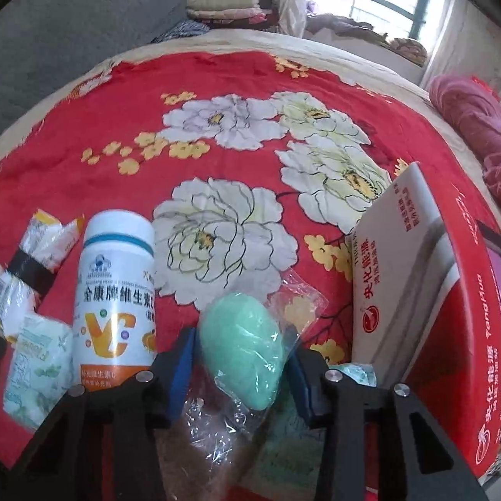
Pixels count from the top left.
To get the vitamin bottle at pixel x=115, y=289 sliding toward the green sponge, which side of it do I hit, left or right, camera view?
left
If the camera image were flipped horizontally, on which side of the vitamin bottle at pixel x=115, y=289 would the green sponge appear, left or right?
left
